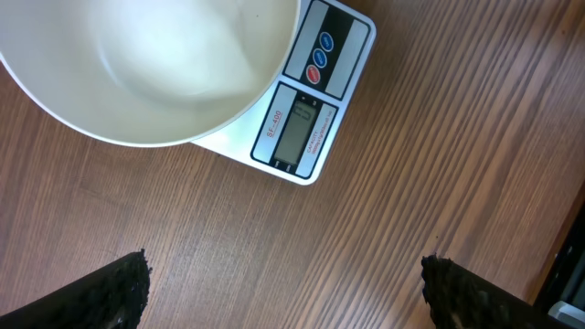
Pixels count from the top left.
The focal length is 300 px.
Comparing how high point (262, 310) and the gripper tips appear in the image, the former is lower.
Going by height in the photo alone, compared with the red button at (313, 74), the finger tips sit lower.
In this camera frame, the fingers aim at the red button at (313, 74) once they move up.
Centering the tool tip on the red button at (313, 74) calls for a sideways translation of 0.017 m to the right.
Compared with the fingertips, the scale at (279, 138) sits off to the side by 0.012 m to the left.
